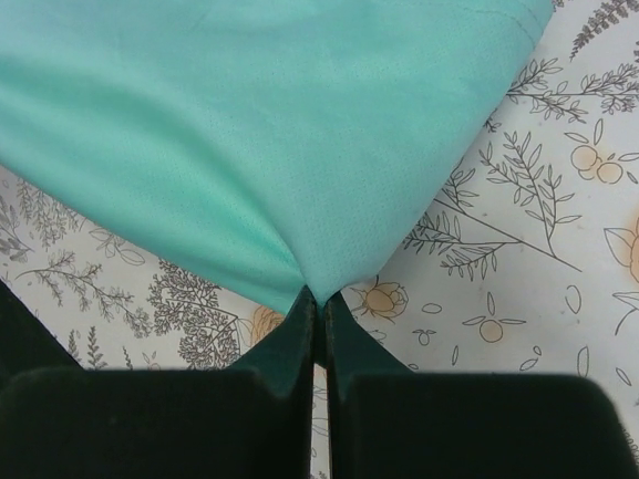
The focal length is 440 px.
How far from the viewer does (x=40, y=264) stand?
0.975 ft

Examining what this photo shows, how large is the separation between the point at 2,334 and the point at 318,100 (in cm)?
30.2

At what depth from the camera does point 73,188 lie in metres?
0.17

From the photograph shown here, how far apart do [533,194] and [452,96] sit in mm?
55

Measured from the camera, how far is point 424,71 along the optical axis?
15.2 centimetres

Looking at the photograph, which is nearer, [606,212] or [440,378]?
[440,378]

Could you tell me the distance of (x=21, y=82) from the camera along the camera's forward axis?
18.3 cm

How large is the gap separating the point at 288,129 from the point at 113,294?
17.9 cm

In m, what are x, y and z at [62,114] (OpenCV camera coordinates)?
(-0.105, -0.051, 0.178)

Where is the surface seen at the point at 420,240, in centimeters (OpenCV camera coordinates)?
(4.4, 0.0, 19.0)

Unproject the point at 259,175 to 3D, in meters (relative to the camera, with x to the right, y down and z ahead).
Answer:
(-0.020, -0.021, 0.146)

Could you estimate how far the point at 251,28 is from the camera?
0.581ft

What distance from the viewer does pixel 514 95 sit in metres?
0.17

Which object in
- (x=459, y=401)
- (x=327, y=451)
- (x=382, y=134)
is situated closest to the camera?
(x=459, y=401)

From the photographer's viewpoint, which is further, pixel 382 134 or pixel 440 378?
pixel 382 134

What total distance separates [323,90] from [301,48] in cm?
2.4

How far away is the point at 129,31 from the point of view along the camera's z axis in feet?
0.60

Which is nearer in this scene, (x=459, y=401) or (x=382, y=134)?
(x=459, y=401)

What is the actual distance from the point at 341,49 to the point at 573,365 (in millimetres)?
151

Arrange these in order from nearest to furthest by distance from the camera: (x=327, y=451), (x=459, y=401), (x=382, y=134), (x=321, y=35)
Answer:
(x=459, y=401), (x=327, y=451), (x=382, y=134), (x=321, y=35)

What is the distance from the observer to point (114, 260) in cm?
26.7

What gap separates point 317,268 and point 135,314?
0.17 m

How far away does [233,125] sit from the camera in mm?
155
